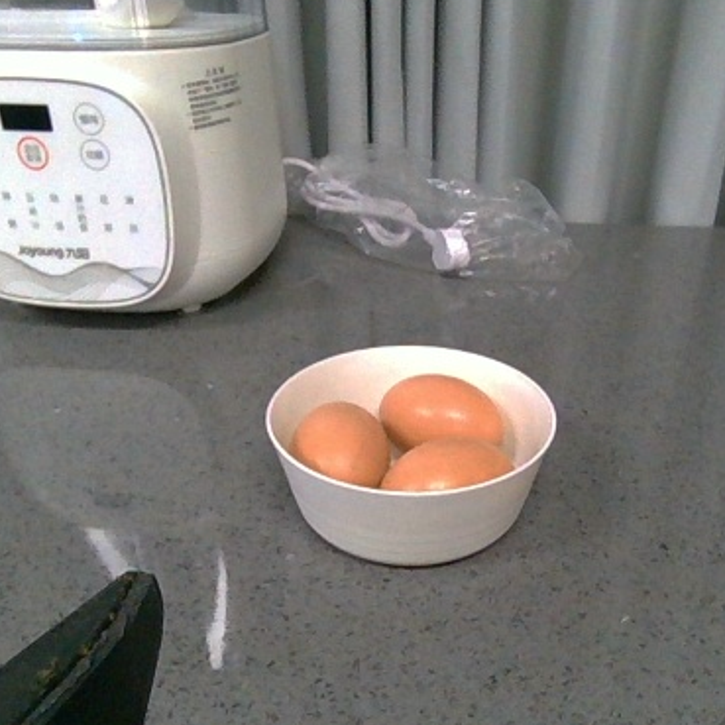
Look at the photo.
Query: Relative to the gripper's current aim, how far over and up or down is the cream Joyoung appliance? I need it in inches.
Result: 7.0 left; 0.0 up
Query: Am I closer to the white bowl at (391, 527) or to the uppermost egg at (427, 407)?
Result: white bowl
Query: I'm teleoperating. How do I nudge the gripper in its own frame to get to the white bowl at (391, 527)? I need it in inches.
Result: 0.5 left; 4.4 down; 6.2 forward
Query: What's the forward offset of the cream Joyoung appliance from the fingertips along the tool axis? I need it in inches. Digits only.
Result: 14.8
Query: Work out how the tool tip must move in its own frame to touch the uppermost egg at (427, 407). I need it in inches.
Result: 0.1 right; 4.0 down; 9.0 forward
